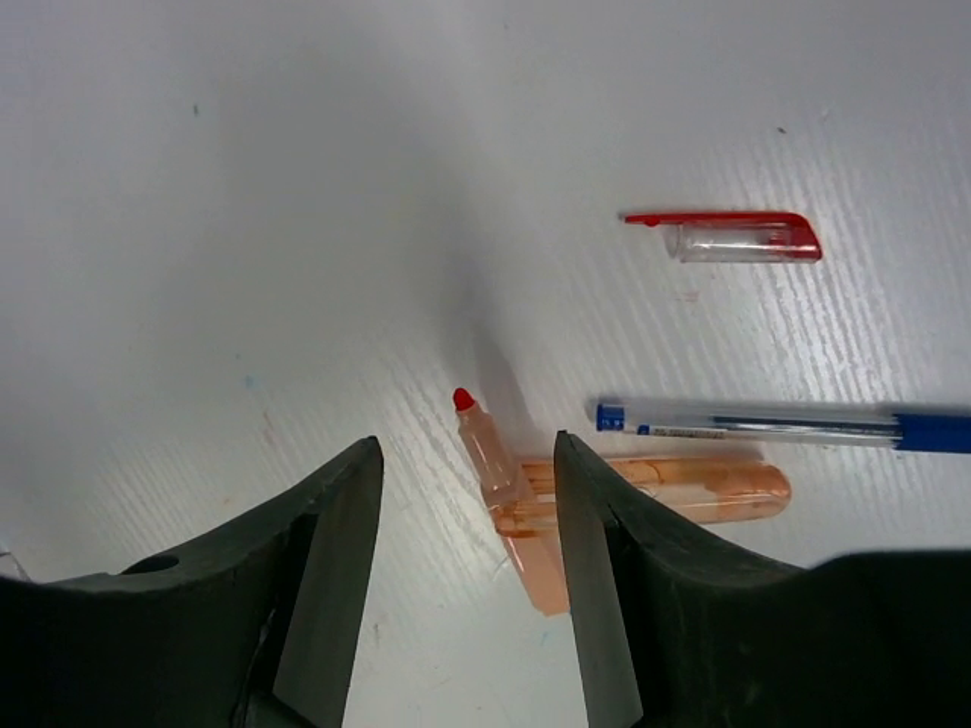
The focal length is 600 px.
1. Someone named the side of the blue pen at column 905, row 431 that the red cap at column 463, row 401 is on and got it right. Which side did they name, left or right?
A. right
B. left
B
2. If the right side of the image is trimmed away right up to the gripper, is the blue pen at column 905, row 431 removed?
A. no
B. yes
B
